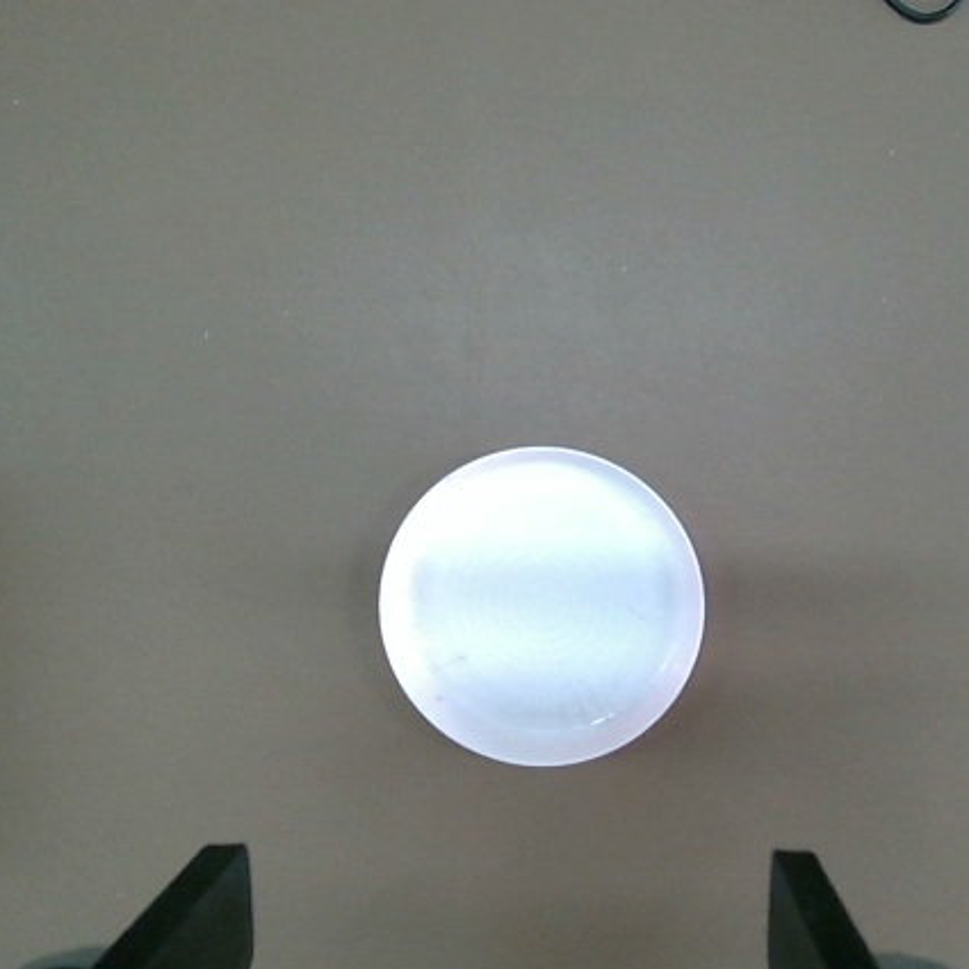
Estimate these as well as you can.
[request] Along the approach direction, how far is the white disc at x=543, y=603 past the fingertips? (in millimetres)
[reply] roughly 353 millimetres
